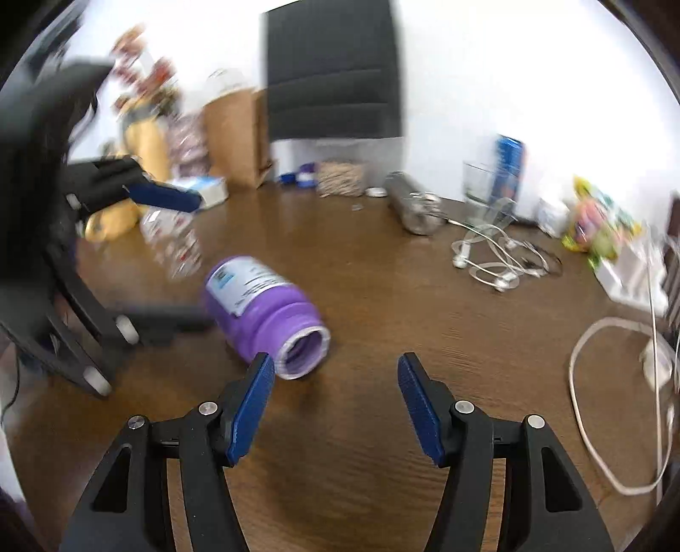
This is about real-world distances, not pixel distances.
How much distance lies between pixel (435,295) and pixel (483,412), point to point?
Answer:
Around 8 inches, point to point.
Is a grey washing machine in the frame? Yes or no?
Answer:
No
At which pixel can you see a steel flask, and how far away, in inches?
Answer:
(415,210), 13 inches
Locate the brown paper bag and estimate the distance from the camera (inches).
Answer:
(234,136), 21 inches
